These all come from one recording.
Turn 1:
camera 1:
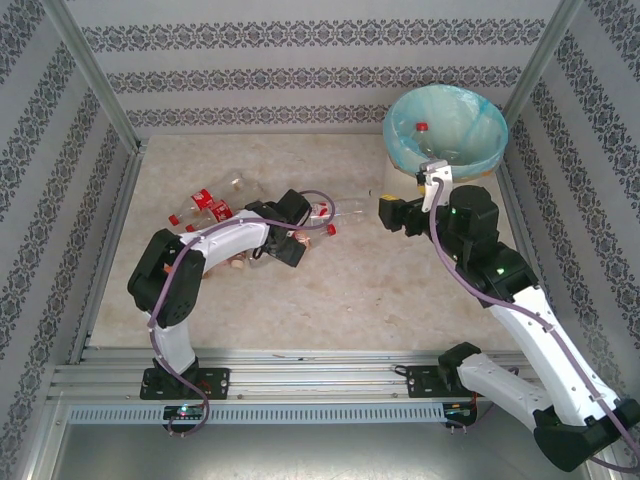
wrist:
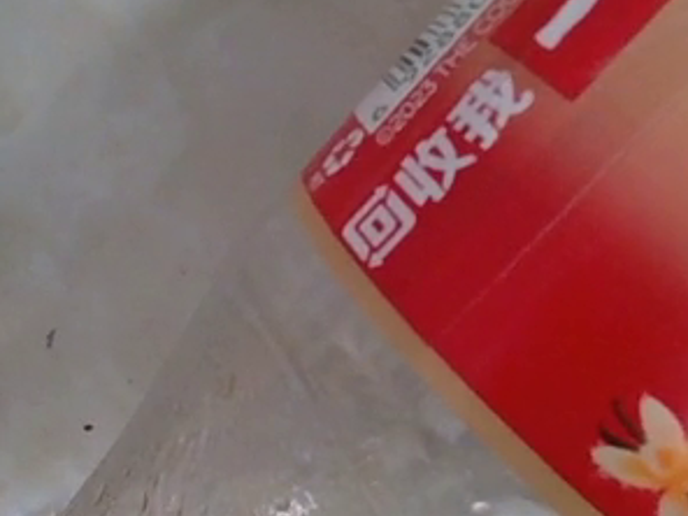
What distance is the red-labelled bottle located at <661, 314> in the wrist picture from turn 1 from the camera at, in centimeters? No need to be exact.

6 cm

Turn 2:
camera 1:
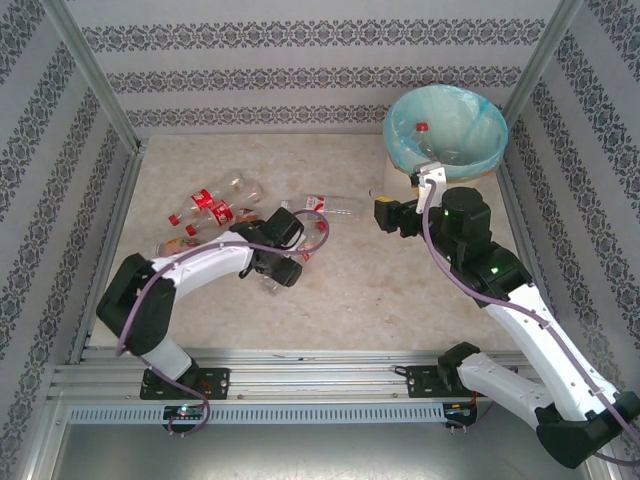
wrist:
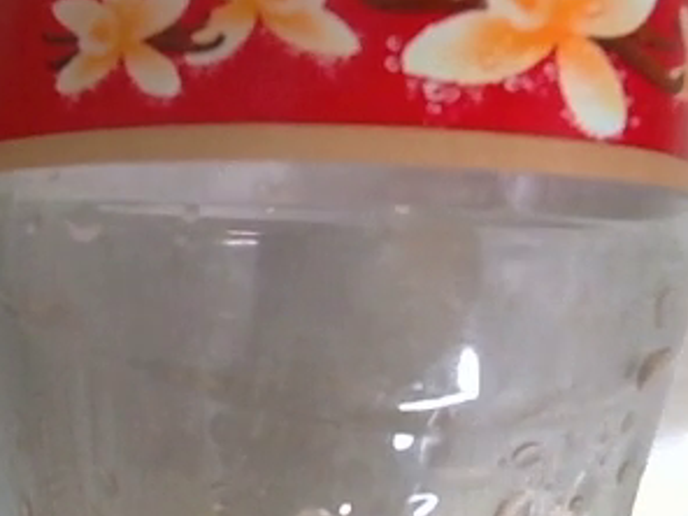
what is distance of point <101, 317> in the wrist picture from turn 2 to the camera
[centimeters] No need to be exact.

6 cm

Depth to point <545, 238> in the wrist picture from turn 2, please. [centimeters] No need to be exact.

7 cm

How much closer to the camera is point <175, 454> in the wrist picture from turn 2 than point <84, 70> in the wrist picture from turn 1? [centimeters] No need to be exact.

7 cm

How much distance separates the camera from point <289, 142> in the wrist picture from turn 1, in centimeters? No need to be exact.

12 cm

